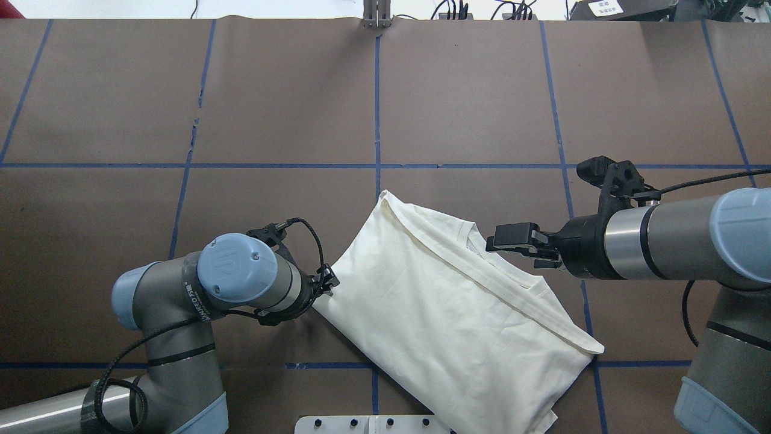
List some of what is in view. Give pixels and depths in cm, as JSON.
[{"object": "aluminium frame post", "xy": [376, 13], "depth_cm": 99.0}]
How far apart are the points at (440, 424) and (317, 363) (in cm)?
23.6
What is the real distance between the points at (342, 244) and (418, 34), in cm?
55.8
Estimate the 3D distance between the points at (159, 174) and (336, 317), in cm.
49.2
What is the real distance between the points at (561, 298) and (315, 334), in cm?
46.8
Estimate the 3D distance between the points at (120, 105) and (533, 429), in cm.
106.3
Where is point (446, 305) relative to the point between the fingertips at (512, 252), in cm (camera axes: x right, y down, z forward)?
-7.2, 11.5, 17.8
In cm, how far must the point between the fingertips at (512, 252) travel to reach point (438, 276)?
22.6
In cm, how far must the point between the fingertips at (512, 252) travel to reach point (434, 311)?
23.1
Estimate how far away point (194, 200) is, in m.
0.86
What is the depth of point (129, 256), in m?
0.82
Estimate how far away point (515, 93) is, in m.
0.97
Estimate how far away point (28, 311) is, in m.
0.78
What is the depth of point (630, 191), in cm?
47.5
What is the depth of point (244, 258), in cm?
46.2
